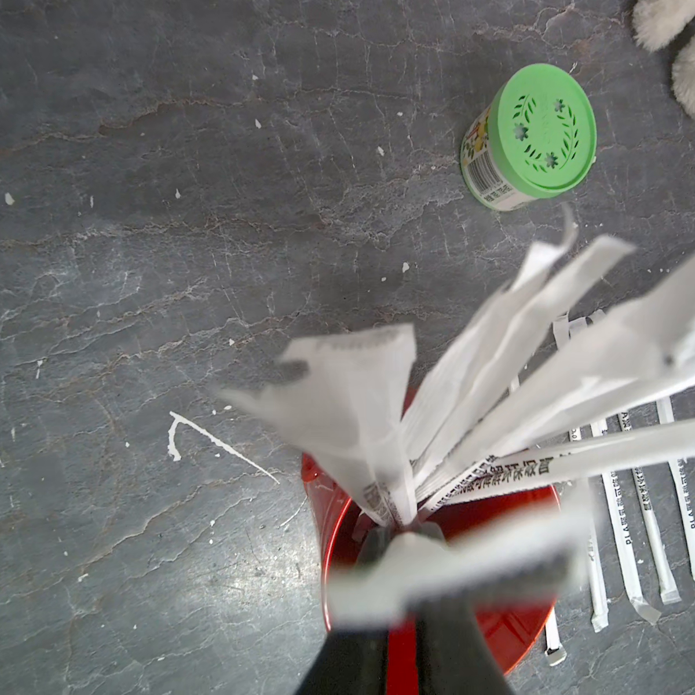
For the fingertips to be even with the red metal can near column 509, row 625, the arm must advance 0.025m.
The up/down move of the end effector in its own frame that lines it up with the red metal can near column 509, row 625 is 0.076m down.
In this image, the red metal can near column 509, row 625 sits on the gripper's right.
